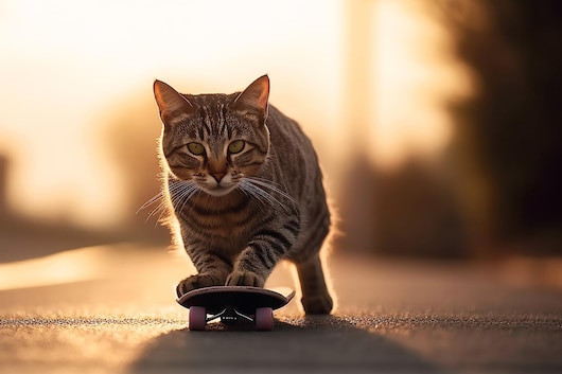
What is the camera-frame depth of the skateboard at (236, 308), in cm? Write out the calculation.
Edges: (176, 299), (292, 299)
Physical size across the view ≈ 38.5 cm
Apparent size = 292 - 176 = 116 px
Focal length ≈ 920 px
Depth = focal length × physical size / apparent size = 920 × 38.5 / 116 = 305.3 cm
